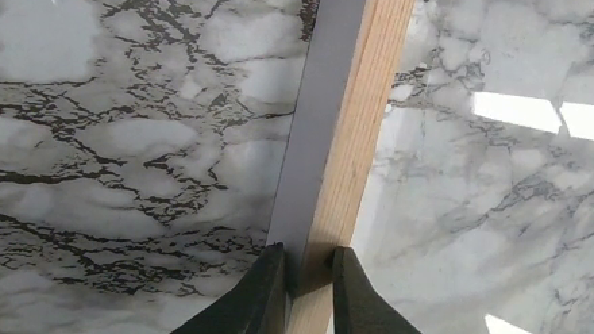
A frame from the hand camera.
Am I to the right of the rail @ 377,37, meaning I should slide left?
No
How far must I push the gripper forward so the fingertips line up with the rail @ 377,37?
3.2 cm along the approach axis.
